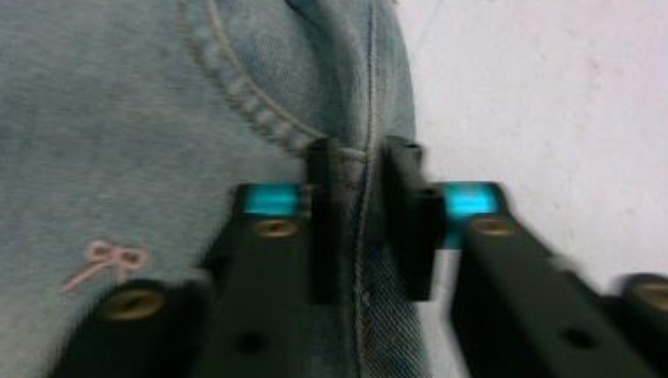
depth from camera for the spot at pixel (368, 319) 9.8 centimeters
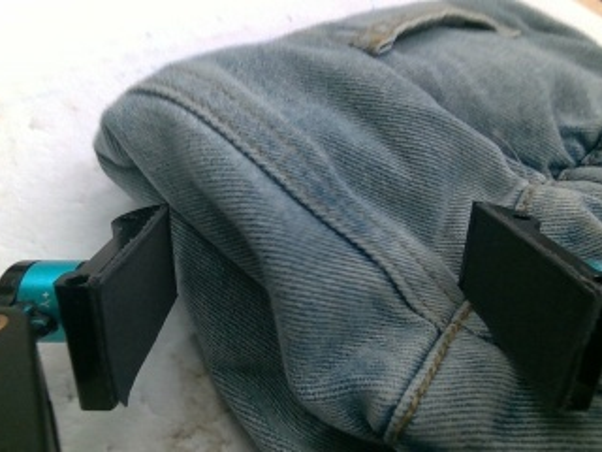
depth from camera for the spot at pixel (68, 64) 15.4 centimeters
